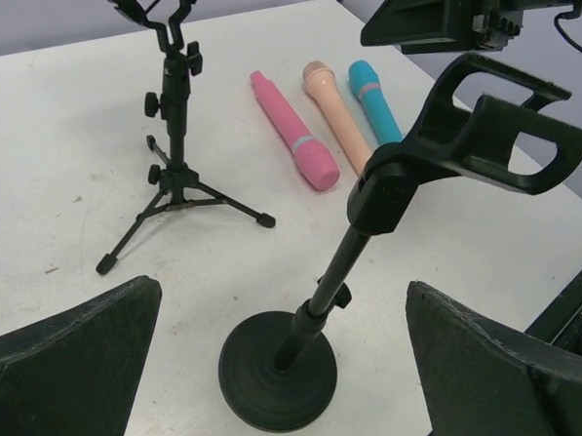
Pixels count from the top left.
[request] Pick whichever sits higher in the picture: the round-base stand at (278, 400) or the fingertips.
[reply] The fingertips
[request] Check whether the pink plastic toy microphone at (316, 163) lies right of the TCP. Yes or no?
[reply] Yes
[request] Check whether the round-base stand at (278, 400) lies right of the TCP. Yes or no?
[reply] No
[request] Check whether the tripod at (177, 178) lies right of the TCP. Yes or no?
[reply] No
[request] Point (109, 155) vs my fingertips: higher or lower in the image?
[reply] Higher
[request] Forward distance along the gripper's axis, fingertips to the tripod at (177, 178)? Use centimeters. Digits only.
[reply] 24.5
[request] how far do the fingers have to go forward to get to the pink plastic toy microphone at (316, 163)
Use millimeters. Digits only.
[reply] 333
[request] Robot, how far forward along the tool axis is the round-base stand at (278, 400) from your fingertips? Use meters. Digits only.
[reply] 0.048
